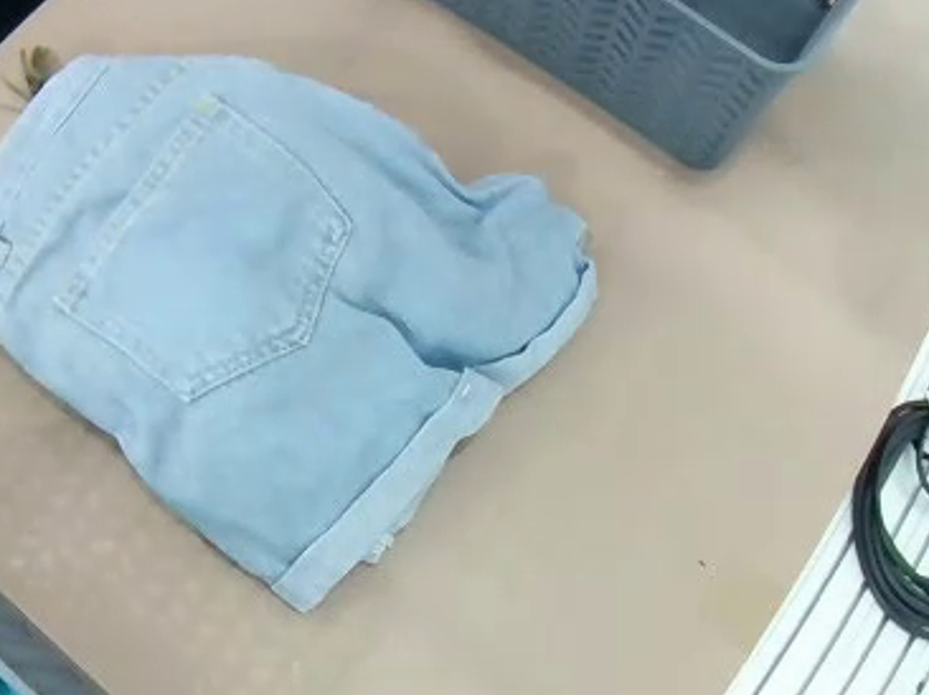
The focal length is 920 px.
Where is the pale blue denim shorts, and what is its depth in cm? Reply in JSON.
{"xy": [217, 254], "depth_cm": 41.9}
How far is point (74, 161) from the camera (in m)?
0.447
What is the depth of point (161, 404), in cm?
42.0
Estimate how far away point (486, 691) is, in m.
0.456
